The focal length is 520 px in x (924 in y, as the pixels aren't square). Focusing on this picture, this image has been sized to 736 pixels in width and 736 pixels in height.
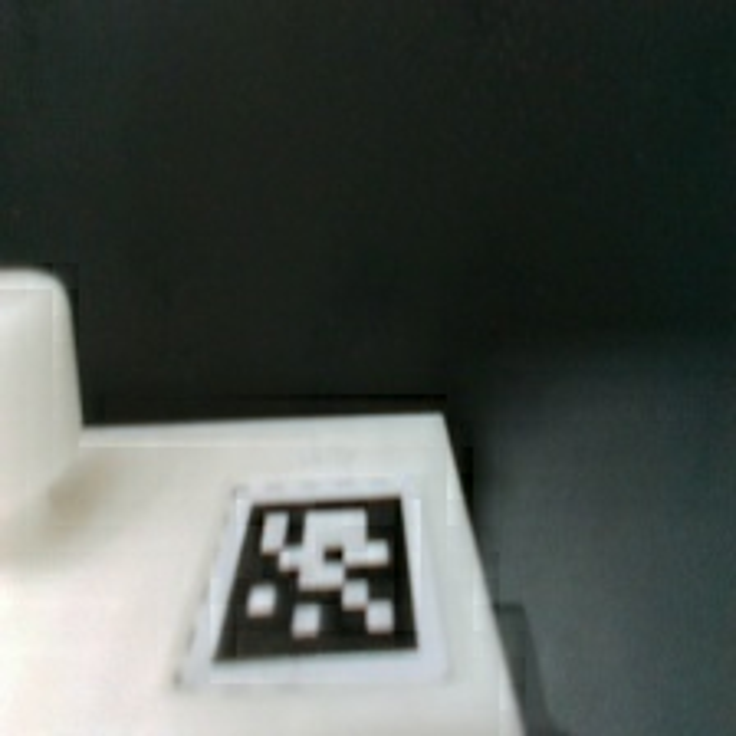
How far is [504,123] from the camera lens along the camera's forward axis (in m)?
0.082

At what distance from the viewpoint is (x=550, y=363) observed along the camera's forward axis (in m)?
0.088

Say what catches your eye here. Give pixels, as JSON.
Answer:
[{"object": "tag", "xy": [323, 576]}]

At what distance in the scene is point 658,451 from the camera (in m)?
0.091

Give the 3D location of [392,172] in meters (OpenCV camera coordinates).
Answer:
(0.003, -0.017, 0.083)

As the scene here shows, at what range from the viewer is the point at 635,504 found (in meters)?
0.093

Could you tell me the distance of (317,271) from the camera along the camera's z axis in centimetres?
8.5

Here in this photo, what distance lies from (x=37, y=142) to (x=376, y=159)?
0.173 ft

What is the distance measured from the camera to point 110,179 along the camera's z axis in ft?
0.270

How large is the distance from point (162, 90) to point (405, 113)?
0.038m

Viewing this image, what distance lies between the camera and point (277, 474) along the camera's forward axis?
0.083 meters

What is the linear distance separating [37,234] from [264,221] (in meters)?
0.036

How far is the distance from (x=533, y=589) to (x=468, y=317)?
0.105 ft

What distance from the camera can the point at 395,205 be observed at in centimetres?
8.4

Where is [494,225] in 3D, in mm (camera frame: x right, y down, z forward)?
(20, -13, 84)
